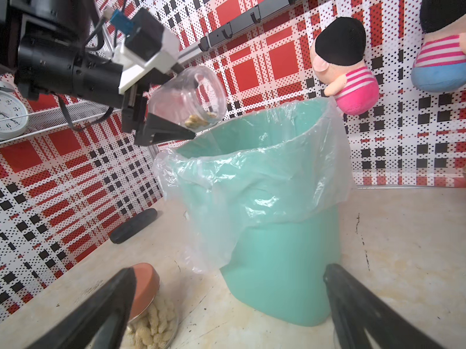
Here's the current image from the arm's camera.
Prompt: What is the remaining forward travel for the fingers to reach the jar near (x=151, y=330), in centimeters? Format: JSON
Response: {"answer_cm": 9.9}

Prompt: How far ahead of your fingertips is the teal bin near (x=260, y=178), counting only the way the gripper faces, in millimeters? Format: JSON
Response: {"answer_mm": 104}

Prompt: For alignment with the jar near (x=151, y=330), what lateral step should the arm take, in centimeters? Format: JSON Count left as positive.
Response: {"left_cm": 11.6}

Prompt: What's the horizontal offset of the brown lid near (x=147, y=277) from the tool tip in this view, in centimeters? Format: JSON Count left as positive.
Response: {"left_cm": 12.4}

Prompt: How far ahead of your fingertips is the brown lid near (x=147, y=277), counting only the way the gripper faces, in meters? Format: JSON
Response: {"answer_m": 0.135}

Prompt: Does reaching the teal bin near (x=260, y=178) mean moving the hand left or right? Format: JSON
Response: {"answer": "right"}

